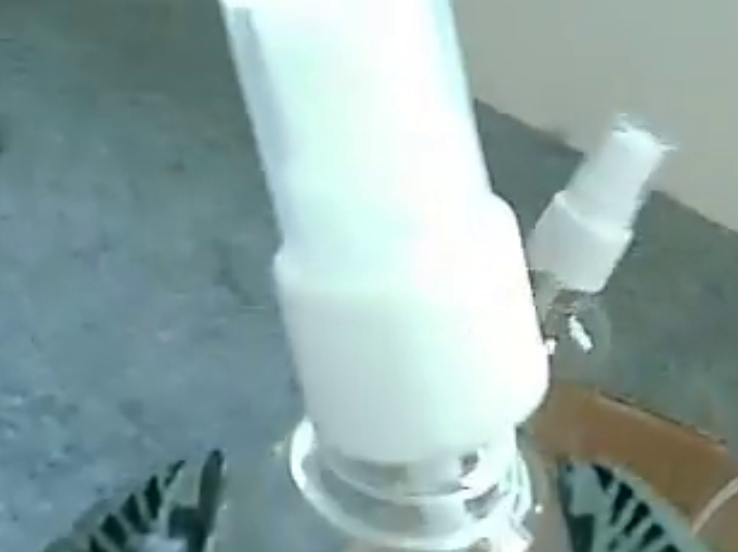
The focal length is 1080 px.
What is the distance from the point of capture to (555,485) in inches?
4.43

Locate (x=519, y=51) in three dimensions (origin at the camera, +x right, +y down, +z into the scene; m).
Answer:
(0.073, -0.109, 0.526)

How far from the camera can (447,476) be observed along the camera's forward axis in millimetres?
100

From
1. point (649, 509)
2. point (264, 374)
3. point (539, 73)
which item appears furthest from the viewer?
point (539, 73)

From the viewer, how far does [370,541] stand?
0.340ft

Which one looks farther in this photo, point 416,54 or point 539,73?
point 539,73

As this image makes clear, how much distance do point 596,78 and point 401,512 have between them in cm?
43.1

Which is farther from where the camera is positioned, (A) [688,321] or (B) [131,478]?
(A) [688,321]

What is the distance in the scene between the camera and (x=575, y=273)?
10.49 inches

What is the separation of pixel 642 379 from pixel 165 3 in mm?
326

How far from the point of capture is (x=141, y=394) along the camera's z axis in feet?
1.207

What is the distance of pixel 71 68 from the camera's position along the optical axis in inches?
20.31

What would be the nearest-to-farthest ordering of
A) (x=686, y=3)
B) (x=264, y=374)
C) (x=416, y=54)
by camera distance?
(x=416, y=54)
(x=264, y=374)
(x=686, y=3)

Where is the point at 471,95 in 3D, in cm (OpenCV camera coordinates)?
(5.3, -9.3, 55.4)

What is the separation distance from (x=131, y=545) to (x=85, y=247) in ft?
1.080

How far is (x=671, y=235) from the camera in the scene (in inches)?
18.99

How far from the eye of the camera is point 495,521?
104 millimetres

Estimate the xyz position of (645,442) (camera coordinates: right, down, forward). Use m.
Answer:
(0.087, 0.052, 0.338)

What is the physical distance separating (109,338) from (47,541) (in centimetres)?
8.5

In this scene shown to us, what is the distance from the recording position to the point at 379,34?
83 millimetres

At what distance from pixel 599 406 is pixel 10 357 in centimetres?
19.7

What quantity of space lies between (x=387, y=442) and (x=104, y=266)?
0.333m

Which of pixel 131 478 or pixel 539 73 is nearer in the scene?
pixel 131 478
